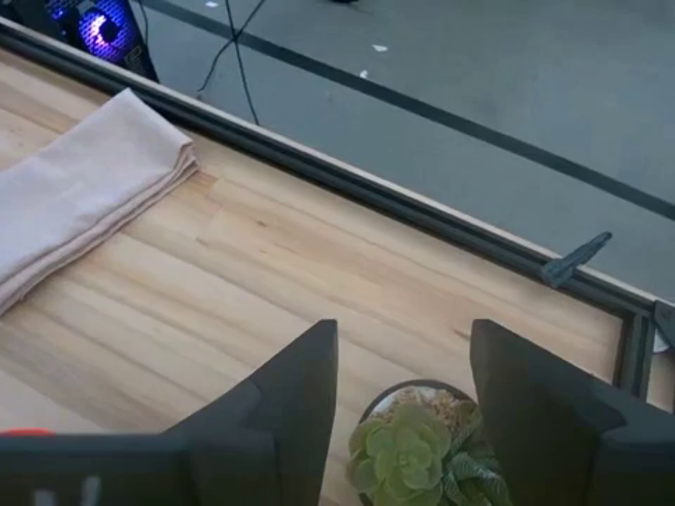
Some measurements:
Report the depth value at the spot at pixel (x=422, y=225).
[A] 0.9 metres
[B] 0.2 metres
[C] 0.1 metres
[D] 0.4 metres
[D] 0.4 metres
I need to know which is nearer the camera, the spot at pixel (x=608, y=65) or the spot at pixel (x=490, y=149).
[A] the spot at pixel (x=608, y=65)
[B] the spot at pixel (x=490, y=149)
[B] the spot at pixel (x=490, y=149)
Quick sanity check: the spot at pixel (x=374, y=162) more than 3.2 metres out from the camera?
[A] Yes
[B] No
[B] No
dist the spot at pixel (x=608, y=65) to the spot at pixel (x=152, y=279)?
[A] 2.2 metres
[B] 9.7 metres
[C] 3.6 metres
[D] 5.9 metres
[A] 2.2 metres
What's the distance from my viewpoint to the spot at pixel (x=166, y=214)?
[A] 0.4 metres
[B] 0.7 metres
[C] 1.0 metres
[A] 0.4 metres
Need the farther of the spot at pixel (x=152, y=279) and the spot at pixel (x=651, y=127) from the camera.
[A] the spot at pixel (x=651, y=127)
[B] the spot at pixel (x=152, y=279)
[A] the spot at pixel (x=651, y=127)
